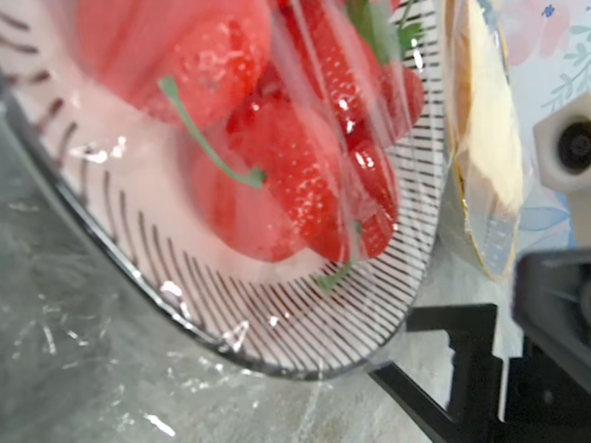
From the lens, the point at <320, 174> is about 11.3cm away.
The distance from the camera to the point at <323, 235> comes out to 12.4cm.
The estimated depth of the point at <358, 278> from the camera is 15.2cm.
